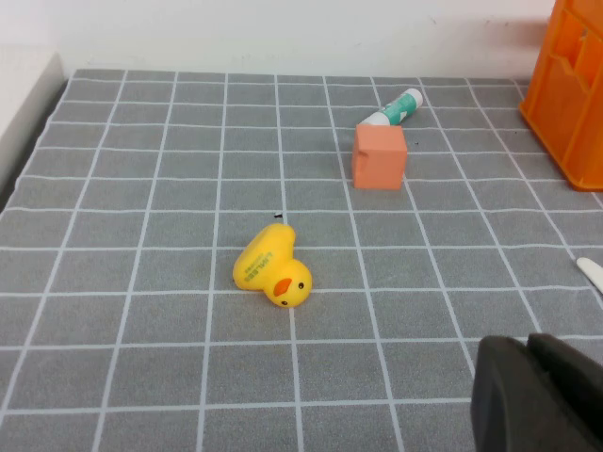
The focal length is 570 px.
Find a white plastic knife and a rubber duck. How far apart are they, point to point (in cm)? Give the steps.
White plastic knife: pixel (594, 270), depth ≈ 38.7 cm
Rubber duck: pixel (267, 267), depth ≈ 33.0 cm
Offset in the image plane ≈ 21.7 cm
Depth offset = 38.7 − 33.0 = 5.7 cm
Straight-line distance = √(offset in the image plane² + depth offset²) = √(21.7² + 5.7²) = 22.4 cm
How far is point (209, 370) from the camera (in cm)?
31.0
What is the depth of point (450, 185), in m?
0.456
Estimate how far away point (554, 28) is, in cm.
48.6
